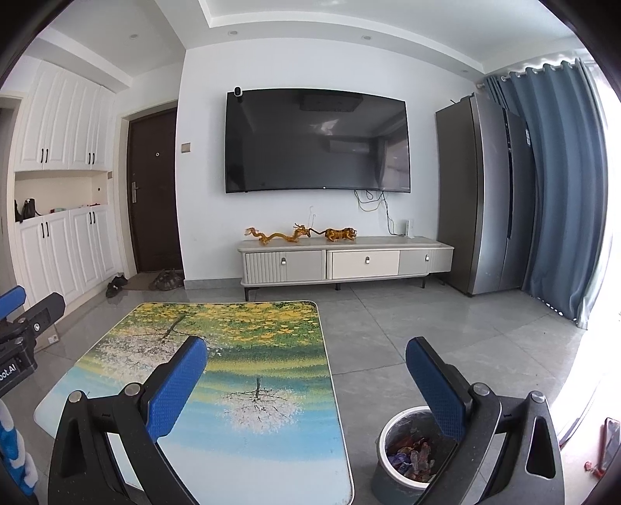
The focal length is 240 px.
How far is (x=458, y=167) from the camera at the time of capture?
1658 millimetres

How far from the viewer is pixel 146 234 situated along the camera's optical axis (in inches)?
93.20

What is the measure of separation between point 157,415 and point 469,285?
218.9 centimetres

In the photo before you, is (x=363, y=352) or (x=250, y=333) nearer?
(x=250, y=333)

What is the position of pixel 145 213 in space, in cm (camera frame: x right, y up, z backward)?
(-189.1, 67.4, -229.9)

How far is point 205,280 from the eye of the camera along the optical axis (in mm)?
2008

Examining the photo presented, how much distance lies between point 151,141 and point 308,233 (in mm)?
2204

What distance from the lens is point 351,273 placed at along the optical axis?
1.818 m

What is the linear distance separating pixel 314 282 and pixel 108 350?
1500mm

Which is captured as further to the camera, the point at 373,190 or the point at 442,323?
the point at 373,190

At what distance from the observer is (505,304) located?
1508mm

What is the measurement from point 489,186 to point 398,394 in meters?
1.680

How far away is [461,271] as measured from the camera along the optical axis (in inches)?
70.77

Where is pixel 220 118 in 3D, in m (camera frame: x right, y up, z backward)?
(-0.717, 1.276, -1.615)

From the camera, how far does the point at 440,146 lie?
1.828m

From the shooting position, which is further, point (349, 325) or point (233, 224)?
point (233, 224)

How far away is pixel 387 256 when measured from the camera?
5.949ft

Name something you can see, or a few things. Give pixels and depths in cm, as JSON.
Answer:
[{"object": "trash bin", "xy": [392, 446], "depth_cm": 48.6}]
